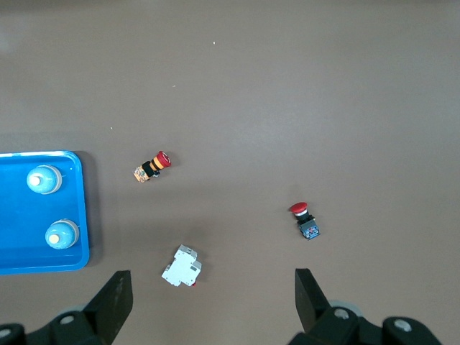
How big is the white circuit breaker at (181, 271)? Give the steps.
Real size: about 8.4 cm
Opposite edges: (174, 285), (194, 250)
Apparent size = sqrt((194 - 174)^2 + (285 - 250)^2) = 40 px
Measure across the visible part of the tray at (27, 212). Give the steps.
Real size: about 26.4 cm
Opposite edges: (39, 151), (45, 271)
Apparent size = sqrt((45 - 39)^2 + (271 - 151)^2) = 120 px
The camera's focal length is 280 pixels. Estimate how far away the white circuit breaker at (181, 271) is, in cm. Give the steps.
Depth = focal length * real size / apparent size = 280 * 8.4 / 40 = 58.8 cm
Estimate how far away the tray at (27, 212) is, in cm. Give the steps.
Depth = focal length * real size / apparent size = 280 * 26.4 / 120 = 61.6 cm
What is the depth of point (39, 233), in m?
0.63
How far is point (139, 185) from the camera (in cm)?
62.5
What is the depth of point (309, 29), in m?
0.60
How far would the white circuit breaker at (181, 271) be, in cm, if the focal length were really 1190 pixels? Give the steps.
Depth = focal length * real size / apparent size = 1190 * 8.4 / 40 = 249.9 cm
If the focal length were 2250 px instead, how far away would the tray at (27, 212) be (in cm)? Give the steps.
Depth = focal length * real size / apparent size = 2250 * 26.4 / 120 = 495.0 cm
